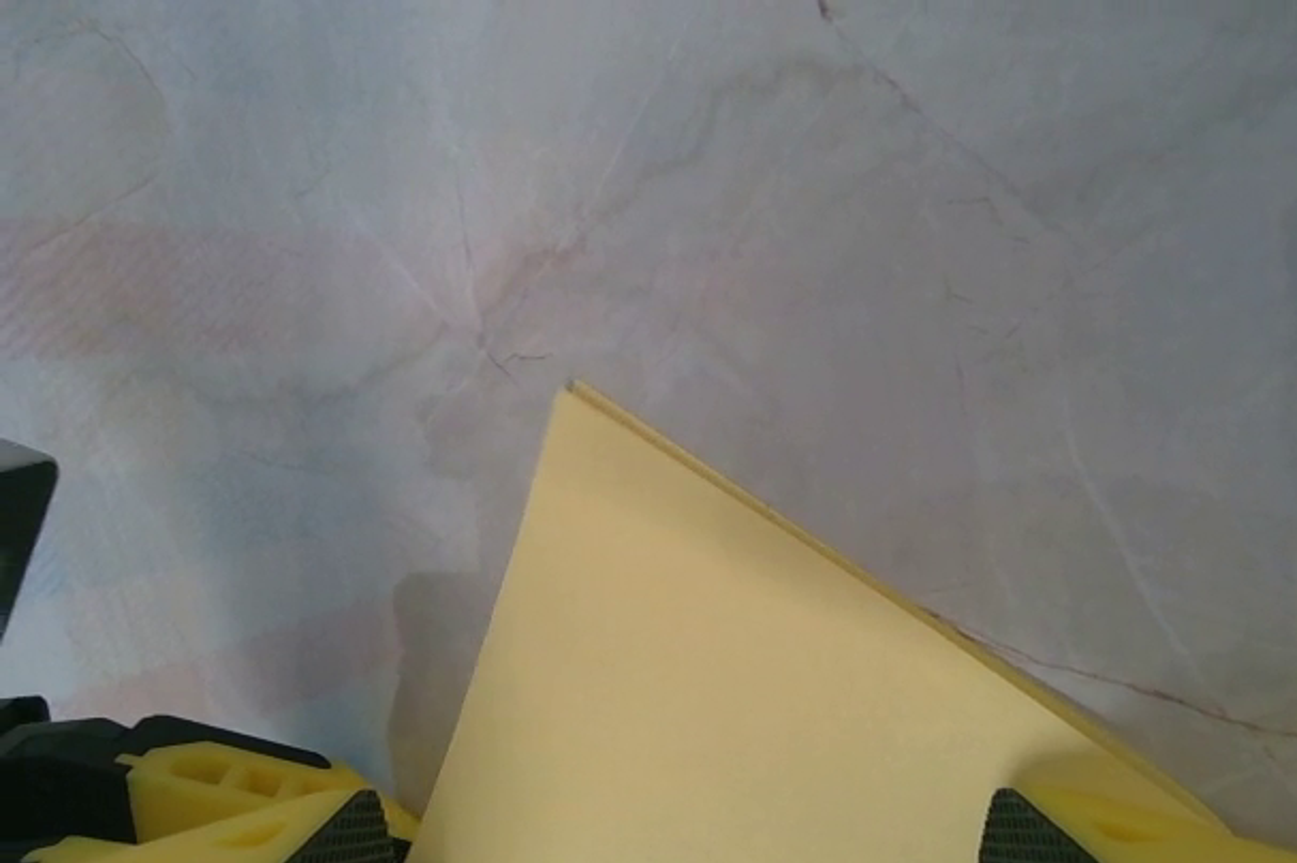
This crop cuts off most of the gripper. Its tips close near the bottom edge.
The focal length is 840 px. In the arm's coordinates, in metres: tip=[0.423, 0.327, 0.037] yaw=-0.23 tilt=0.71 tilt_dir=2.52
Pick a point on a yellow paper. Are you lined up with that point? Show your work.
Yellow paper: at (723, 770)
Where the gripper would land if lowered vertically: (790, 756)
Offset right in the picture ≈ -0.011 m
Offset up in the picture ≈ -0.005 m
Picture right, in the arm's axes = (cos(yaw), sin(yaw)) = (cos(-0.23), sin(-0.23)) = (0.974, -0.228)
Picture up, in the arm's axes = (-sin(yaw), cos(yaw)) = (0.228, 0.974)
Move = offset right × picture right + offset up × picture up = -0.011 × (0.974, -0.228) + (-0.005) × (0.228, 0.974) = (-0.012, -0.002) m
Target = tip + move = (0.423, 0.327) + (-0.012, -0.002) = (0.411, 0.325) m
Distance to move = √((-0.012)² + (-0.002)²) = 0.012 m
Lined up (within 0.02 m)? 0.012 < 0.02, so yes
